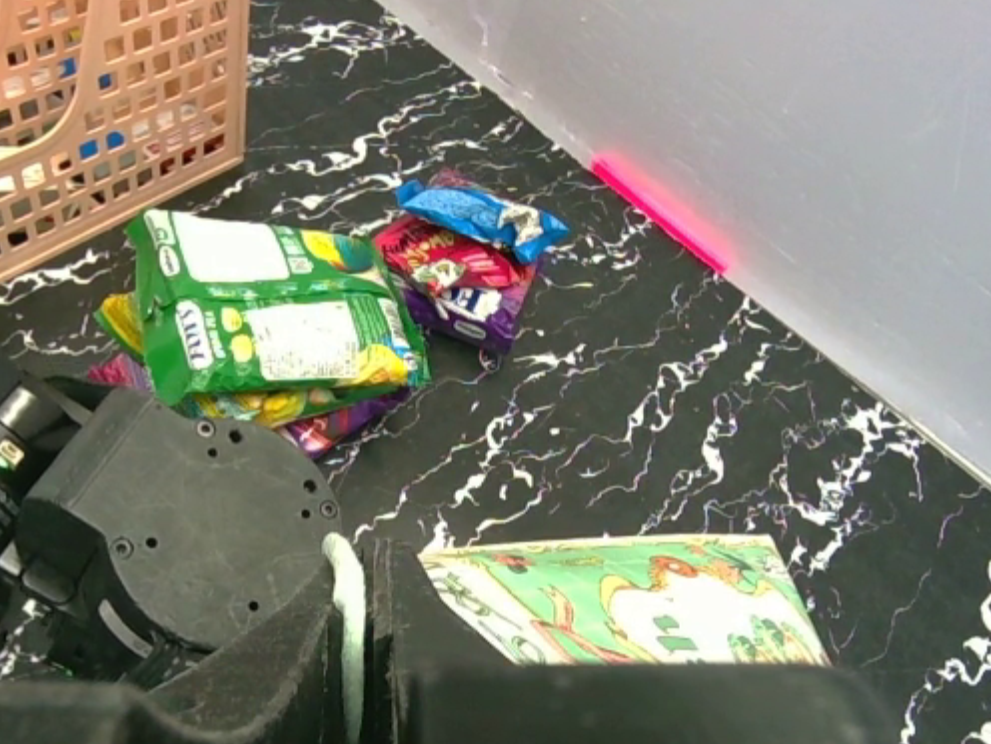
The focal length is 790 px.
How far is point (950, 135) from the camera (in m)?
0.540
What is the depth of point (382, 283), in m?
0.488
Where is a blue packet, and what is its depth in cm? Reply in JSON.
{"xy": [480, 217], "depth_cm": 54.7}
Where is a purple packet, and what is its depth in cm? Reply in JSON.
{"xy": [316, 433], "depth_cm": 48.4}
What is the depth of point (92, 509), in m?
0.179
